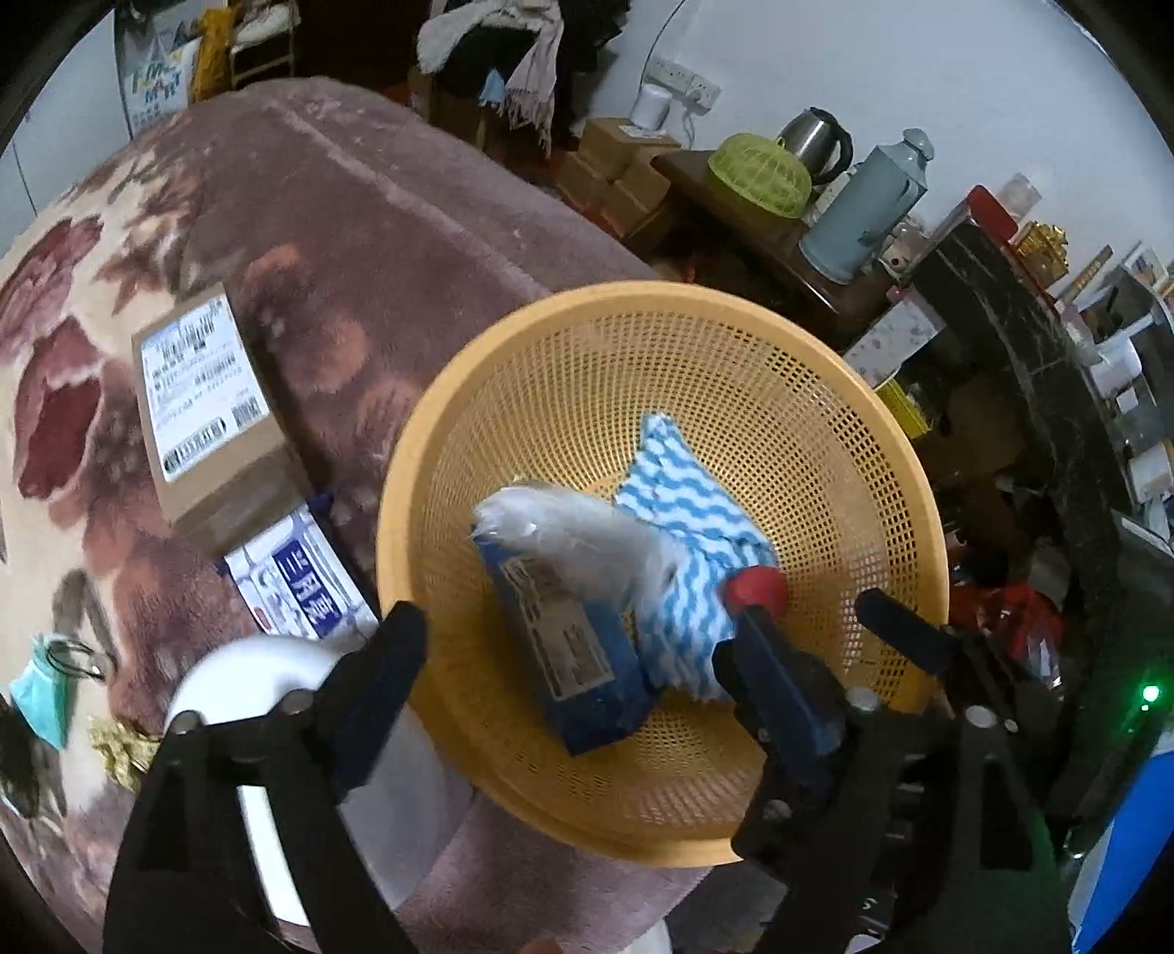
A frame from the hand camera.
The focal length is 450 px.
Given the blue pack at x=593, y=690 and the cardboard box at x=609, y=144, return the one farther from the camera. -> the cardboard box
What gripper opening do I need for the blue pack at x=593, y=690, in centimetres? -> 4.6cm
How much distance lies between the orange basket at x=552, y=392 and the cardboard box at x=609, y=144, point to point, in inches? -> 49.0in
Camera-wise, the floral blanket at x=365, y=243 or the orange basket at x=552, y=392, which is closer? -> the orange basket
